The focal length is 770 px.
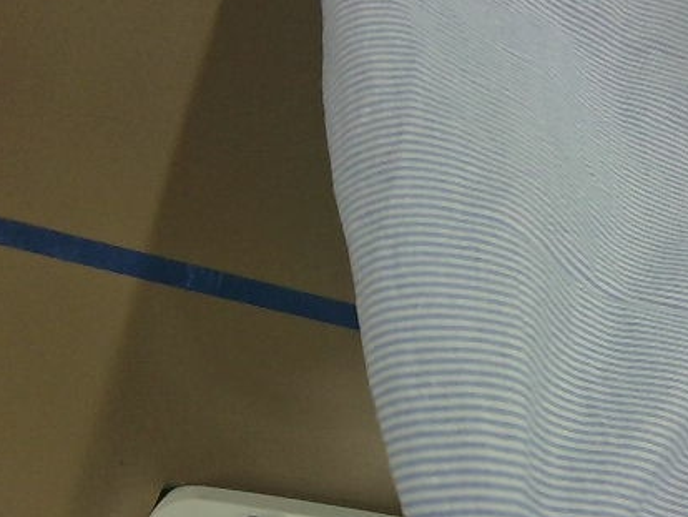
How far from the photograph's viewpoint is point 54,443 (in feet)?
0.996

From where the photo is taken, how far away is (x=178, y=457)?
310mm

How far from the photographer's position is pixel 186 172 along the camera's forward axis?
11.71 inches

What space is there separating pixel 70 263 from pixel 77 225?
1.4 cm

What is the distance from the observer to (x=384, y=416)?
171mm

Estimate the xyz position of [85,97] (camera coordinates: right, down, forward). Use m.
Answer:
(-0.092, -0.058, 0.292)

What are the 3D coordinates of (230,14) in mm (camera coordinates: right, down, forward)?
(-41, -89, 292)

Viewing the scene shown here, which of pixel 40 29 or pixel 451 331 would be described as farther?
pixel 40 29

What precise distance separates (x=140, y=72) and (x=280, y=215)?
7.1cm

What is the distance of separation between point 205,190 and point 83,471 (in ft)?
0.389

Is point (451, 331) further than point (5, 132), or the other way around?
point (5, 132)

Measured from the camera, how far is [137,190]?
29.7 cm

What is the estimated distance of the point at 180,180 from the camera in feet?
0.976

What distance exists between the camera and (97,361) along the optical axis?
301 millimetres

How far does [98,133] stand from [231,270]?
0.224 ft

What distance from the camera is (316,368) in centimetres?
31.1

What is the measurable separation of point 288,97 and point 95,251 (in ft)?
0.301

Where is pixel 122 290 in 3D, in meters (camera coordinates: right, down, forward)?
(-0.082, 0.012, 0.298)

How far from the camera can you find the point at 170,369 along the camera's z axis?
0.305 meters

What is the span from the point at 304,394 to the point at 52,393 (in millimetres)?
95
